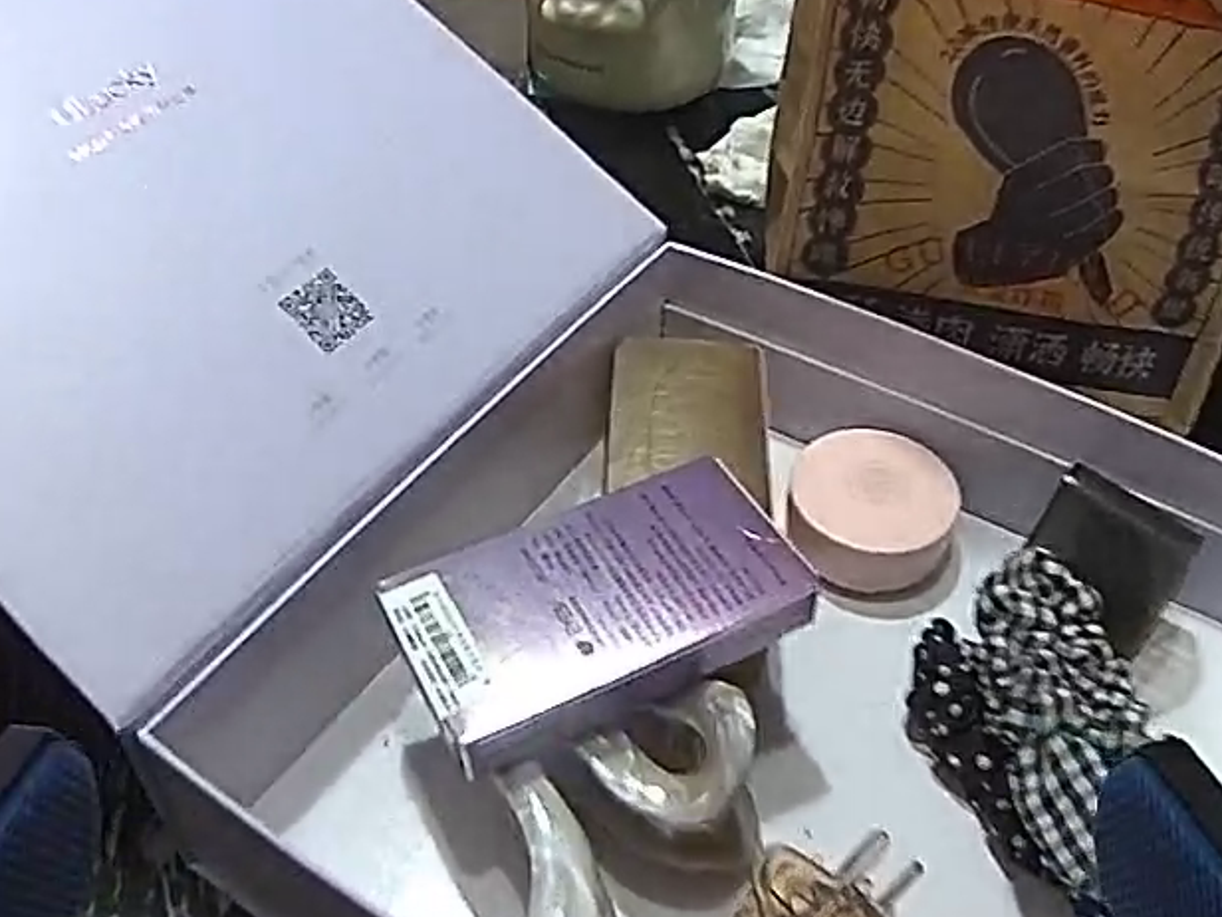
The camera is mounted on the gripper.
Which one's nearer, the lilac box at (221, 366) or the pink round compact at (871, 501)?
The lilac box is the nearer one.
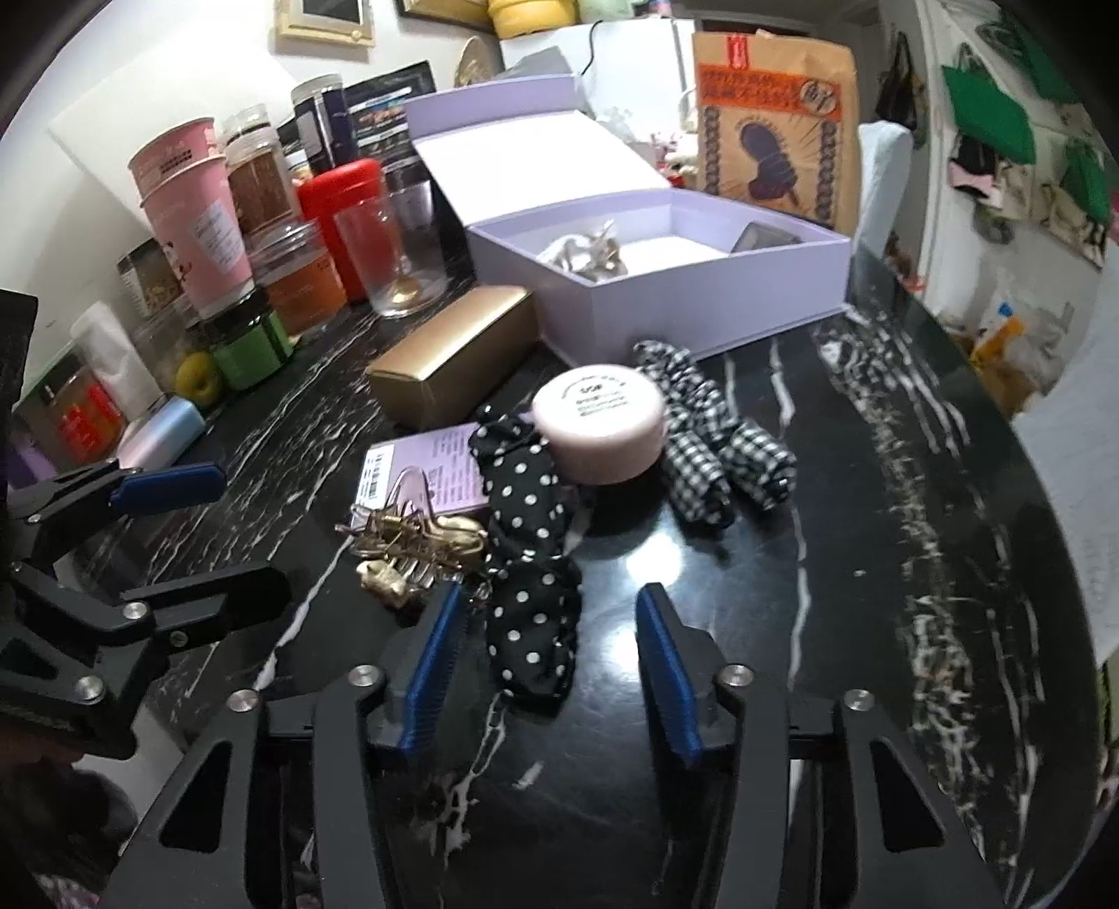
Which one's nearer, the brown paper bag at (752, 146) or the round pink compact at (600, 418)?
The round pink compact is the nearer one.
